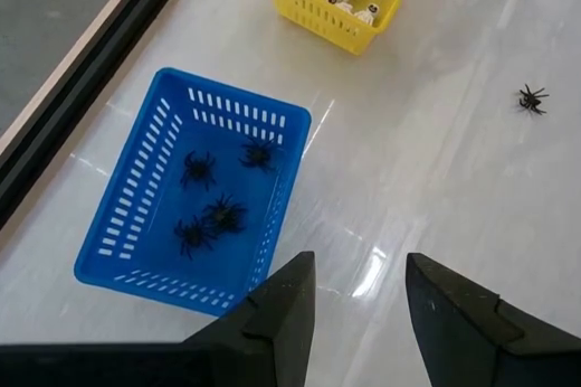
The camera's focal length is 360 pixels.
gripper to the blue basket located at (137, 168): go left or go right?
left

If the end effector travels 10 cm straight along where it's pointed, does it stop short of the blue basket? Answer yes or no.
Yes.

